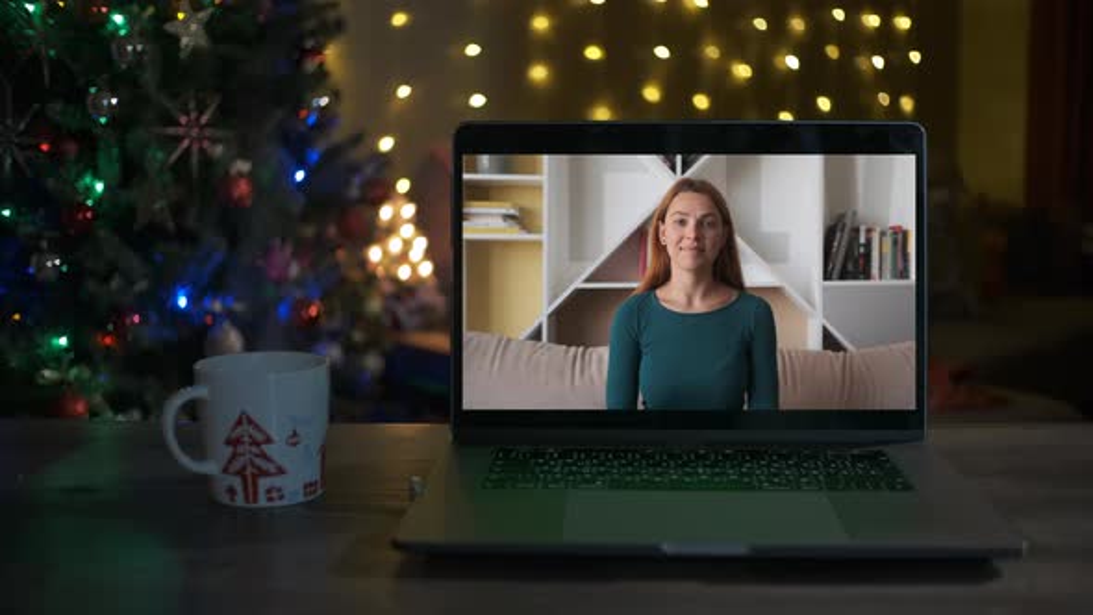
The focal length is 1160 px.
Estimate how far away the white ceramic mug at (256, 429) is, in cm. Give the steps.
Edge pixels: (161, 427), (328, 427)
True size: about 10.8 cm
Apparent size = 328 - 161 = 167 px
Depth = focal length * true size / apparent size = 1160 * 10.8 / 167 = 75.0 cm
